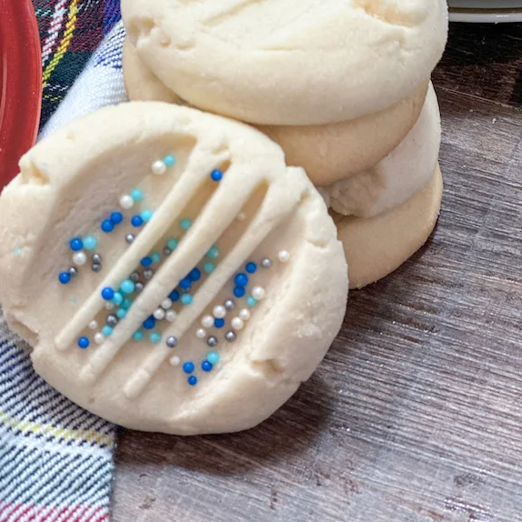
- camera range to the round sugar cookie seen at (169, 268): 0.25m
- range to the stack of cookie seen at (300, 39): 0.24m
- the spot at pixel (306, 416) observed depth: 0.26m
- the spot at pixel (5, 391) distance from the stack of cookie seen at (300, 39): 0.08m
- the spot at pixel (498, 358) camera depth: 0.27m
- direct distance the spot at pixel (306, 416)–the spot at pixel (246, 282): 0.03m
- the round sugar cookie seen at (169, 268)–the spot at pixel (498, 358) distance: 0.07m
